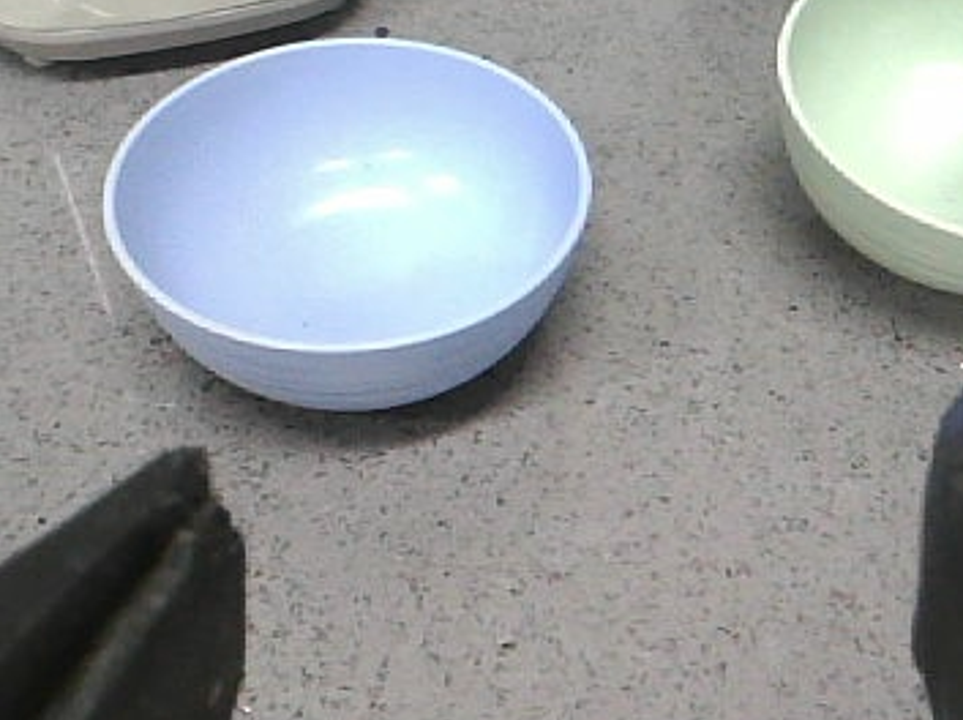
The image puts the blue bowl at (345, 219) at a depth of 429 millimetres.
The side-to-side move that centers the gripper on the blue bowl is 80 millimetres left.
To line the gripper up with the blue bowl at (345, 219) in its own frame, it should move 80 millimetres left and 66 millimetres down.
